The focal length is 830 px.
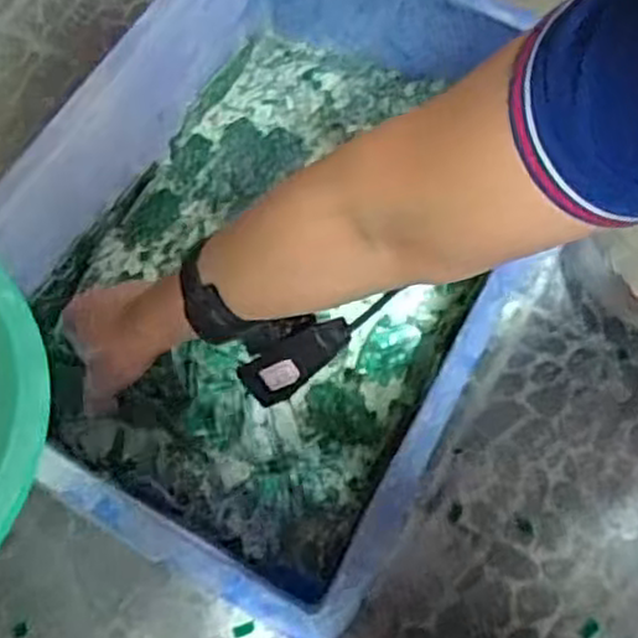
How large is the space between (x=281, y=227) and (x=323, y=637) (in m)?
0.24

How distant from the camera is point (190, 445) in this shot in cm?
62.1

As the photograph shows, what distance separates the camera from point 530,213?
317 millimetres

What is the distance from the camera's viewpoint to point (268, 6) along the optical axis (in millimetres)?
763

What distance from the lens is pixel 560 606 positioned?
0.66 metres

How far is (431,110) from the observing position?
0.35m

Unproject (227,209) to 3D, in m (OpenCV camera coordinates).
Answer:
(-0.080, -0.097, 0.722)

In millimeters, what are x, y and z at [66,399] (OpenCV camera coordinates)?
(-197, 60, 671)

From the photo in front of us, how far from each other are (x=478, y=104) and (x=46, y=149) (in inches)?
15.20

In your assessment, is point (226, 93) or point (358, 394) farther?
point (226, 93)

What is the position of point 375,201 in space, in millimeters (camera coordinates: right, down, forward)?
(26, -53, 365)

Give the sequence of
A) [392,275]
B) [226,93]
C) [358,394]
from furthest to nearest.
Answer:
[226,93]
[358,394]
[392,275]

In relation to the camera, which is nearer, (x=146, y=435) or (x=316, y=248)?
(x=316, y=248)

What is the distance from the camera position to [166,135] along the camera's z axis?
0.74 metres

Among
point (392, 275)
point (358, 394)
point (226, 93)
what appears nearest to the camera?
point (392, 275)

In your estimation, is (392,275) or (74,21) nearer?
(392,275)

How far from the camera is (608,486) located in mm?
685

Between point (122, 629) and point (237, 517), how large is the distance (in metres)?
0.14

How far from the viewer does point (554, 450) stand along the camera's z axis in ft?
2.27

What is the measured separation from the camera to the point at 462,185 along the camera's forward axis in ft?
1.08

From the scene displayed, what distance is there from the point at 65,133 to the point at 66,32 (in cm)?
27.4

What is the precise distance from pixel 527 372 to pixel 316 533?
0.749ft

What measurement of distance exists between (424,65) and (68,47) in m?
0.36
